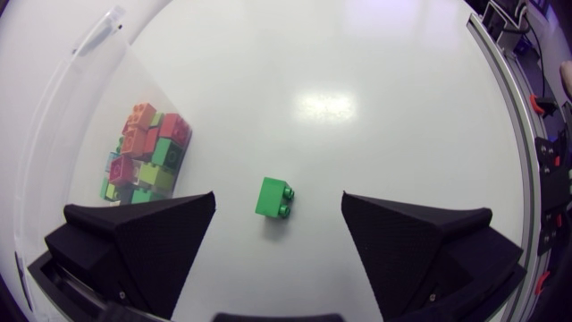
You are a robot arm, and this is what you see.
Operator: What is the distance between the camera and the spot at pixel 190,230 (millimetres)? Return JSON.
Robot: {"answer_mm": 76}
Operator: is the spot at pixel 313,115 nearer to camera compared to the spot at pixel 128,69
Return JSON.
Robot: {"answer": false}
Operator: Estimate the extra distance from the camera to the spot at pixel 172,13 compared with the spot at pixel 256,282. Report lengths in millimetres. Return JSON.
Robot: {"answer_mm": 286}
